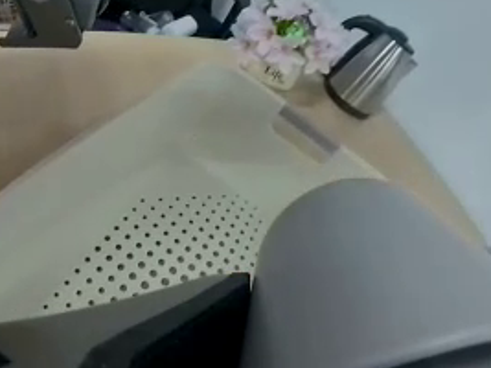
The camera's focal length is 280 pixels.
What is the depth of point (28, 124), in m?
0.266
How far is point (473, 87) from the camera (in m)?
0.609
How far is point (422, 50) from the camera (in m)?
0.689
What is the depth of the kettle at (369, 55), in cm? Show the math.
True span: about 21.0 cm
Edges: (333, 100), (392, 28)
Apparent span = sqrt((392 - 333)^2 + (100 - 28)^2) = 93 px
Distance from the camera = focal length * true span / apparent span = 280 * 21.0 / 93 = 63.2 cm
